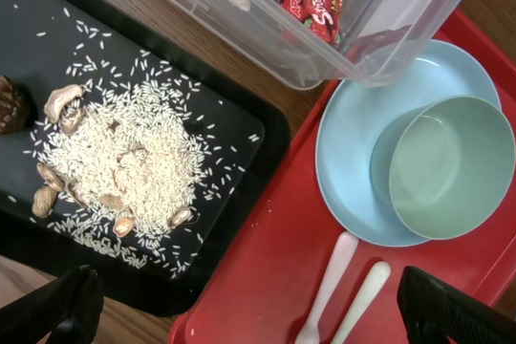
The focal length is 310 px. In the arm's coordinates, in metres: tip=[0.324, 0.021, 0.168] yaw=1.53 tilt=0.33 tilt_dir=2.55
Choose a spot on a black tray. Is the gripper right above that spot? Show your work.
Black tray: pixel (231, 124)
Going straight down, the gripper lands at: (212, 176)
Gap right in the image ≈ 0.016 m
Gap up in the image ≈ 0.044 m
Image right, in the arm's axes = (cos(yaw), sin(yaw)) = (cos(1.53), sin(1.53)) = (0.041, 0.999)
Image up, in the arm's axes = (-sin(yaw), cos(yaw)) = (-0.999, 0.041)
Move = gap right · image right + gap up · image up = 0.016 · (0.041, 0.999) + 0.044 · (-0.999, 0.041) = (-0.043, 0.018) m
Goal = tip + move = (0.324, 0.021) + (-0.043, 0.018) = (0.281, 0.039) m
Distance to move = √((-0.043)² + 0.018²) = 0.047 m
Lined up (within 0.02 m)? 0.047 ≥ 0.02, so no
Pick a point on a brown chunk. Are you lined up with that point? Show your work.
Brown chunk: pixel (5, 105)
Going straight down, the gripper lands at: (212, 176)
Gap right in the image ≈ -0.140 m
Gap up in the image ≈ 0.056 m
Image right, in the arm's axes = (cos(yaw), sin(yaw)) = (cos(1.53), sin(1.53)) = (0.041, 0.999)
Image up, in the arm's axes = (-sin(yaw), cos(yaw)) = (-0.999, 0.041)
Move = gap right · image right + gap up · image up = -0.140 · (0.041, 0.999) + 0.056 · (-0.999, 0.041) = (-0.062, -0.138) m
Goal = tip + move = (0.324, 0.021) + (-0.062, -0.138) = (0.262, -0.117) m
Distance to move = √((-0.062)² + (-0.138)²) = 0.151 m
Lined up (within 0.02 m)? 0.151 ≥ 0.02, so no
